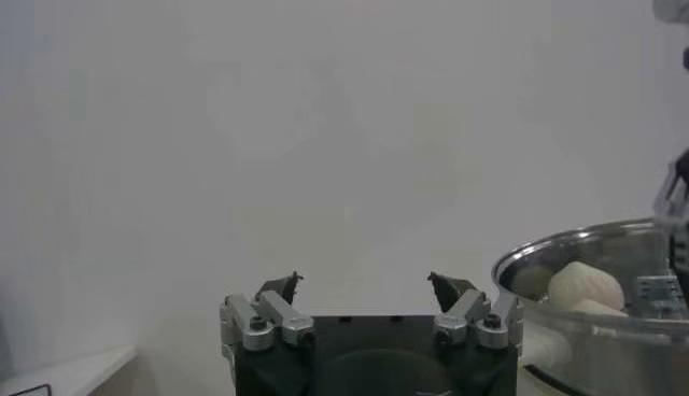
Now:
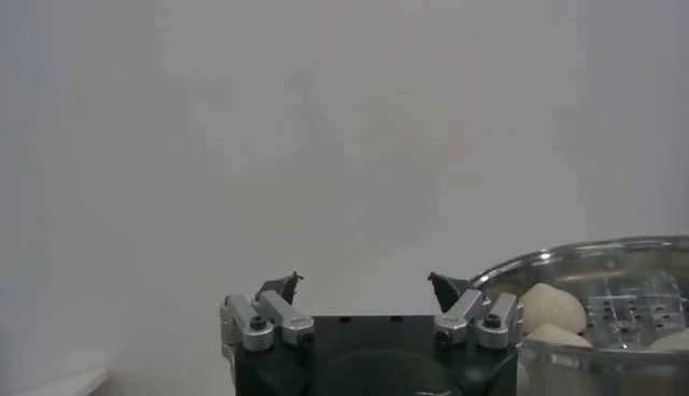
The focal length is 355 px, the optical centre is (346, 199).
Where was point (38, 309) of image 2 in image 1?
[69, 287]
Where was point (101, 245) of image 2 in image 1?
[128, 226]
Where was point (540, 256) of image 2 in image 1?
[576, 235]
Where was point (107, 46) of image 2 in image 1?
[130, 26]
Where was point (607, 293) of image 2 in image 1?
[645, 273]
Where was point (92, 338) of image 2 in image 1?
[120, 316]
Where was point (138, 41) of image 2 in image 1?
[161, 20]
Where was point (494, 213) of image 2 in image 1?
[521, 195]
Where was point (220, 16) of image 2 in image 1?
out of view
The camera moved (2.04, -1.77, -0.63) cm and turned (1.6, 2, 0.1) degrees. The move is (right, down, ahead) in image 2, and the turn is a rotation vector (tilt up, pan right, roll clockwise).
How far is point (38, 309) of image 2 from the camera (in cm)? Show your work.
In image 1: (69, 287)
Lens distortion: small
With the camera's turn undone = (69, 287) rotated by (-1.6, -2, -0.1) degrees = (46, 301)
Parallax in x = 46 - 38 = 8 px, too small to triangulate
Depth: about 65.7 cm
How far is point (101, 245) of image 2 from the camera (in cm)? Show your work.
In image 1: (128, 226)
Lens distortion: small
With the camera's turn undone = (128, 226) rotated by (-1.6, -2, -0.1) degrees = (110, 237)
Parallax in x = 110 - 101 = 9 px, too small to triangulate
Depth: about 65.5 cm
